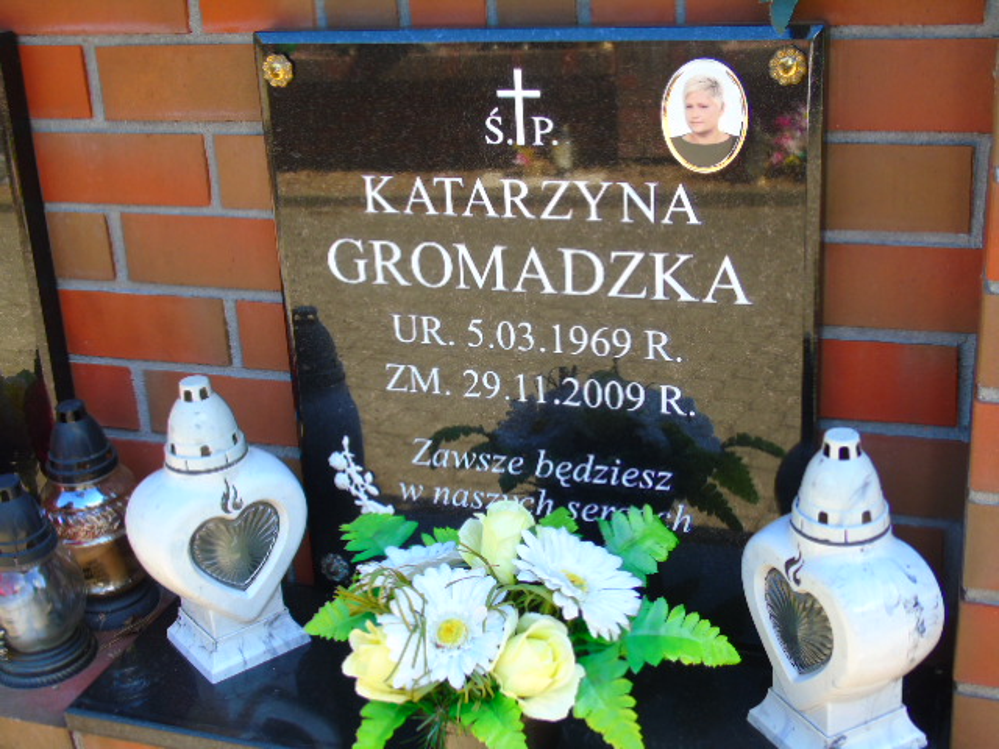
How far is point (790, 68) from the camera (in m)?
0.95
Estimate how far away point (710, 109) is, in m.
0.99
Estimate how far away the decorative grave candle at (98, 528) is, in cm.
128.6
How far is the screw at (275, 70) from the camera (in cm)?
110.1
